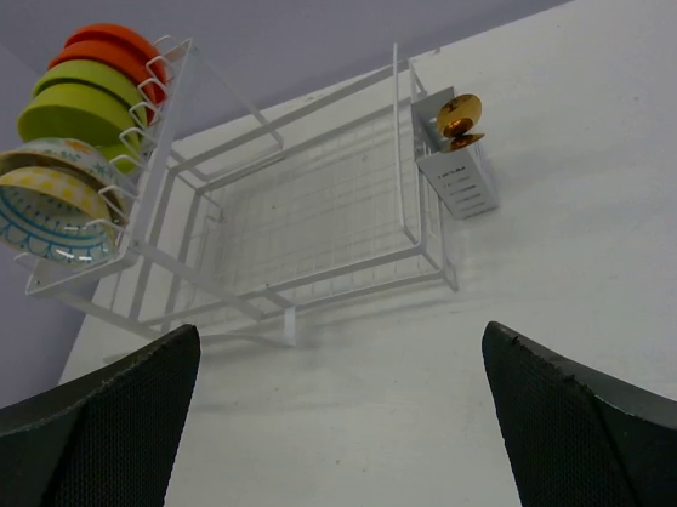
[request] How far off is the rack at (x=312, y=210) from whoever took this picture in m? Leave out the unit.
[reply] 0.674
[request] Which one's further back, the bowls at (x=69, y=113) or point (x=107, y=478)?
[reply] bowls at (x=69, y=113)
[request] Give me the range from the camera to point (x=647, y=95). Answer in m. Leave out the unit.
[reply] 0.493
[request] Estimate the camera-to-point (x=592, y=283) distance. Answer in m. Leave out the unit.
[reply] 0.432
